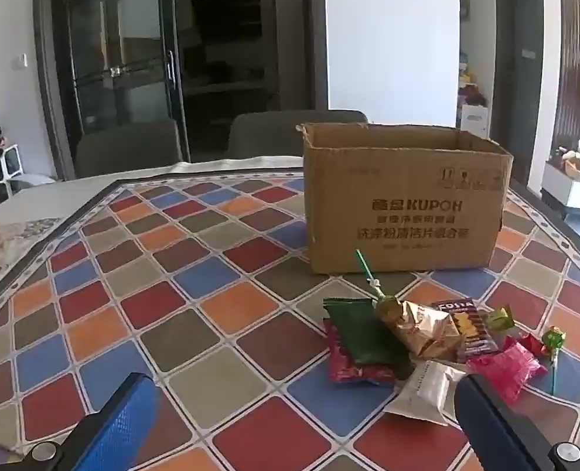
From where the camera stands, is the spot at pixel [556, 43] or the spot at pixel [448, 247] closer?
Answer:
the spot at pixel [448, 247]
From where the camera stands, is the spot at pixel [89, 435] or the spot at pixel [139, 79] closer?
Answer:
the spot at pixel [89, 435]
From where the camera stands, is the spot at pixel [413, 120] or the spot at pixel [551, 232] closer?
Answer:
the spot at pixel [551, 232]
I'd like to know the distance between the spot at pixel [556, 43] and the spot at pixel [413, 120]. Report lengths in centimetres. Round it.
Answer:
167 cm
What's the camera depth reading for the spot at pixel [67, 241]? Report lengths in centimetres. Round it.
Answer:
56 cm
